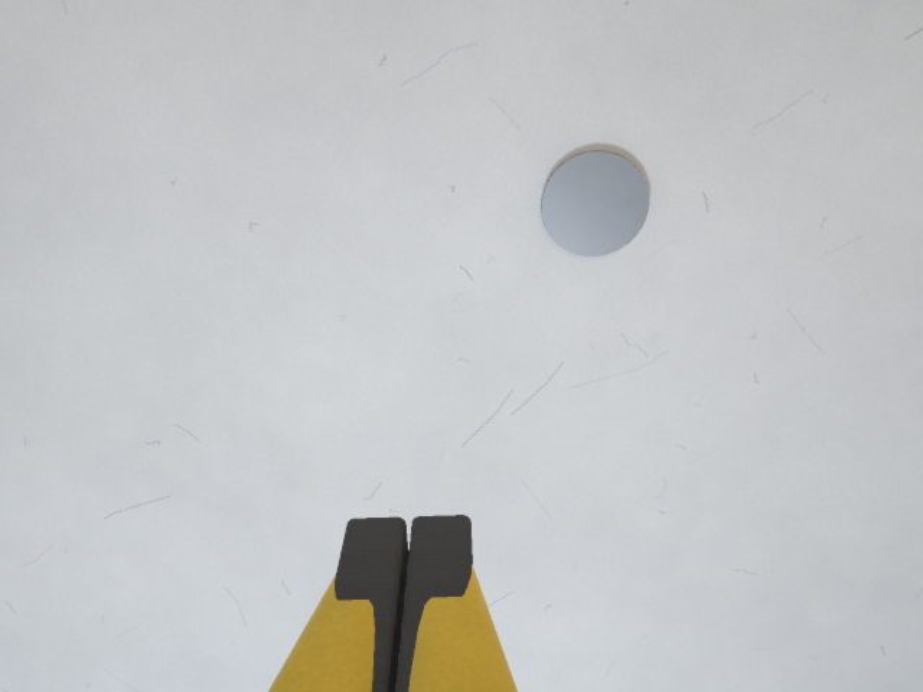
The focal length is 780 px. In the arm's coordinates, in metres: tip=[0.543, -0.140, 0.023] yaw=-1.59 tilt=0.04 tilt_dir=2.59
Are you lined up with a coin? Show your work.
Coin: at (594, 202)
Spot straight below the gripper: (442, 284)
Gap right in the picture ~ 0.037 m
Gap up in the picture ~ 0.020 m
Picture right, in the arm's axes = (cos(yaw), sin(yaw)) = (cos(-1.59), sin(-1.59)) = (-0.019, -1.000)
Picture up, in the arm's axes = (-sin(yaw), cos(yaw)) = (1.000, -0.019)
Move = gap right * picture right + gap up * picture up = 0.037 * (-0.019, -1.000) + 0.020 * (1.000, -0.019) = (0.019, -0.037) m
Target = tip + move = (0.543, -0.140) + (0.019, -0.037) = (0.562, -0.177) m
Length of the move = sqrt(0.019**2 + (-0.037)**2) = 0.042 m
Lined up (within 0.02 m)? 0.042 >= 0.02, so no
